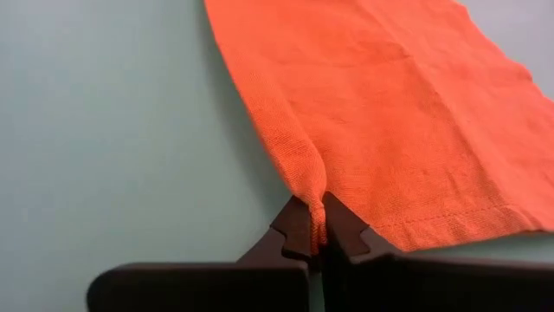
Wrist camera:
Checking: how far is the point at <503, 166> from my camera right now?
139 mm
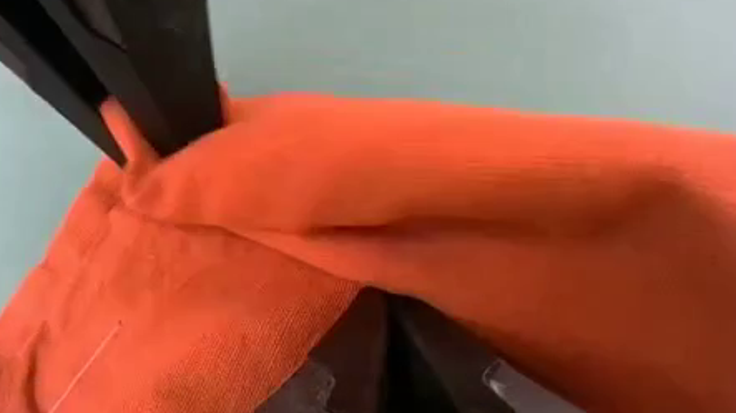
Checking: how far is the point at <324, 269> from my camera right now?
122 mm
